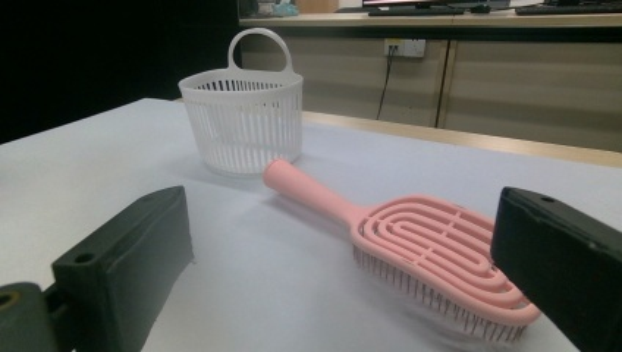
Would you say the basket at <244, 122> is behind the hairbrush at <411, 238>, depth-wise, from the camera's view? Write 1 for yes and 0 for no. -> 1
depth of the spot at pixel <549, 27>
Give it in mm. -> around 881 millimeters
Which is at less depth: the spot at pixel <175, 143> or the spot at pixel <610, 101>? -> the spot at pixel <175, 143>
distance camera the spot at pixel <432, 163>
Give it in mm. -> around 352 millimeters
